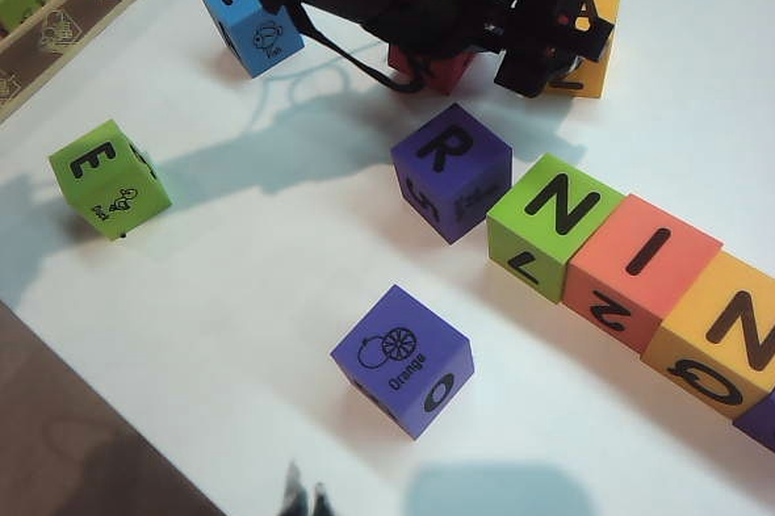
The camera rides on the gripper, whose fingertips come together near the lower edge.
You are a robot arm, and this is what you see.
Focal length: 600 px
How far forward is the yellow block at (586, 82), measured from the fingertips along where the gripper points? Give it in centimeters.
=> 34.5 centimeters
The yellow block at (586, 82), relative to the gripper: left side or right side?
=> Right
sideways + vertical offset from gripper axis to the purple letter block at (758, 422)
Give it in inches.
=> 7.5 inches right and 4.9 inches down
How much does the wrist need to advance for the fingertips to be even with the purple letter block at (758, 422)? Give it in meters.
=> 0.146 meters
